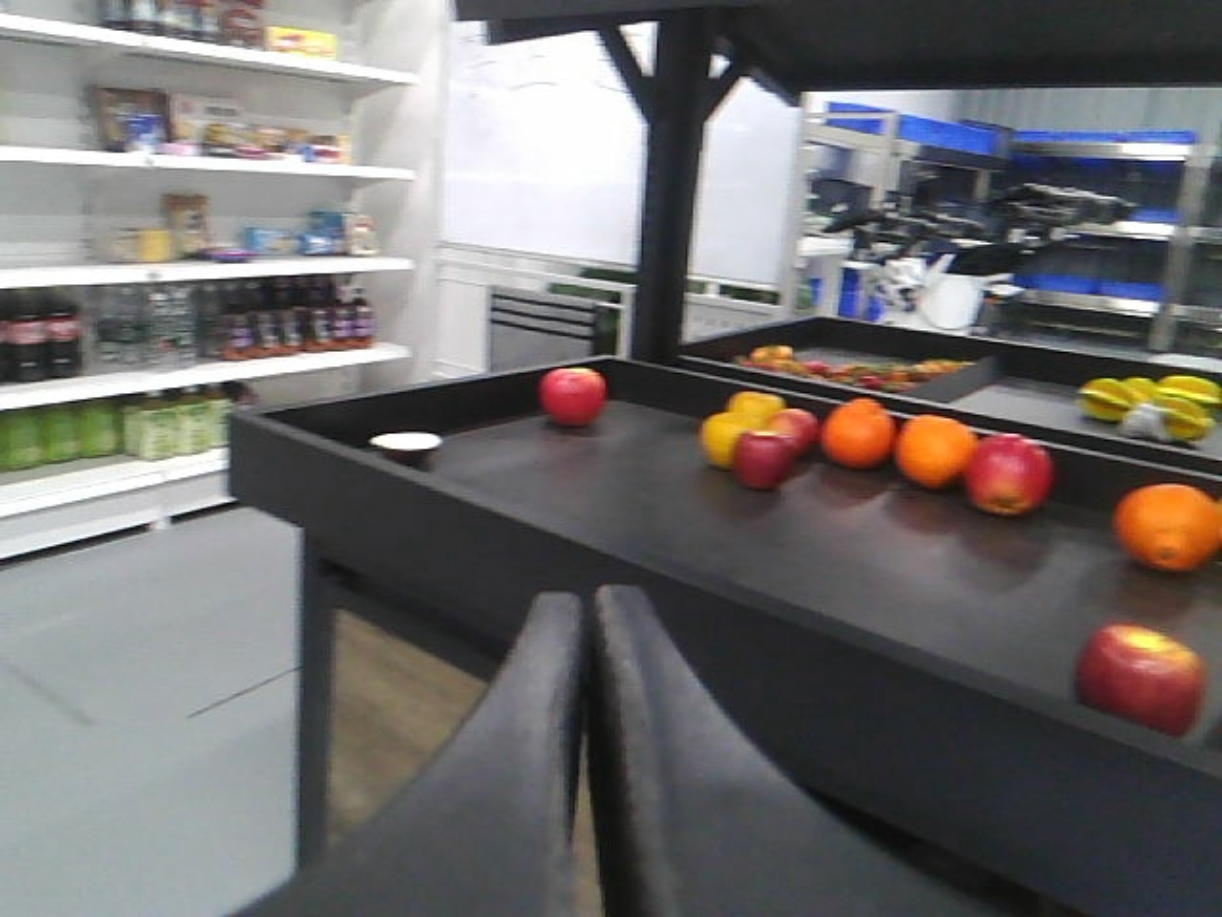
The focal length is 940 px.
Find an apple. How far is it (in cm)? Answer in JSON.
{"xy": [569, 390], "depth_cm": 138.5}
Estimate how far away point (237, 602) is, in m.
2.319
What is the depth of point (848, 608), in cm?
85.6
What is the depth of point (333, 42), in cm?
301.6
